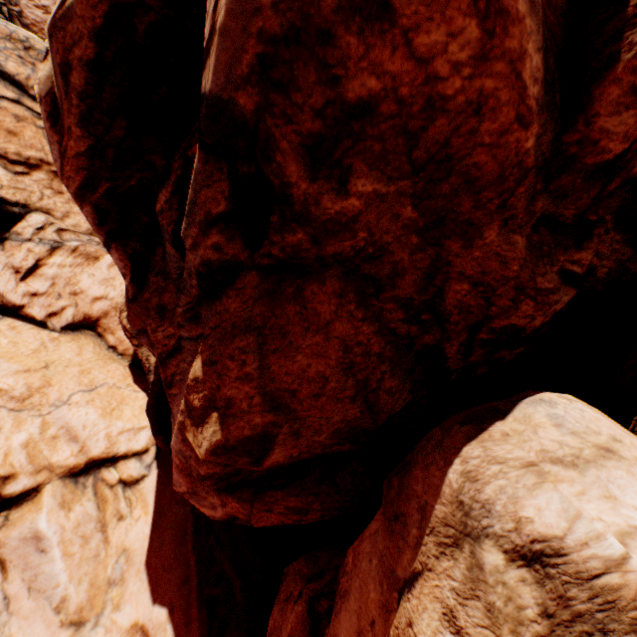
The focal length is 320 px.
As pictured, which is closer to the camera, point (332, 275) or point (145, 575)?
point (332, 275)

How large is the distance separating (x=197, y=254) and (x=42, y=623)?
1010 centimetres

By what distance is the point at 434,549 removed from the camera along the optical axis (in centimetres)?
244

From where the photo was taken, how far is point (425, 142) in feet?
8.55

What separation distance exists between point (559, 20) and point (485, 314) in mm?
2767

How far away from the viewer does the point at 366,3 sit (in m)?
2.03

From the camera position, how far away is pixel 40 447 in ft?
31.5

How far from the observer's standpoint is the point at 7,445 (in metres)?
9.44

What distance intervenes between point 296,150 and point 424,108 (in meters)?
1.02

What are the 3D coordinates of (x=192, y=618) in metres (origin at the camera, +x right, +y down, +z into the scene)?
(-2.72, 6.49, 6.89)

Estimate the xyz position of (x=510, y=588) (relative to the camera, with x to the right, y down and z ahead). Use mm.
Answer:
(1068, 1506, 1775)

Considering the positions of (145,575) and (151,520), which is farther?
(151,520)

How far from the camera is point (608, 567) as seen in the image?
4.72ft

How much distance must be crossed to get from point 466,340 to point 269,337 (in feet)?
8.00

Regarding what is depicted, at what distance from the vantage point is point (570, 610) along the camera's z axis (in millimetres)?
1481

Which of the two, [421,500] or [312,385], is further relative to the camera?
[312,385]

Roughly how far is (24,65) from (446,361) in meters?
26.5

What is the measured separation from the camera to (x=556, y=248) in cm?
399

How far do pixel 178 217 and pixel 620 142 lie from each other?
203 inches

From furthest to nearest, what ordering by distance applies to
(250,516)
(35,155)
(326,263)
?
1. (35,155)
2. (250,516)
3. (326,263)

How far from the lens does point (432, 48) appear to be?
2131 mm

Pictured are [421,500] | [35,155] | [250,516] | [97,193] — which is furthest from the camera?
[35,155]

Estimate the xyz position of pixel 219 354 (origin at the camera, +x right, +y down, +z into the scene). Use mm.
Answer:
(-1116, 409, 3588)
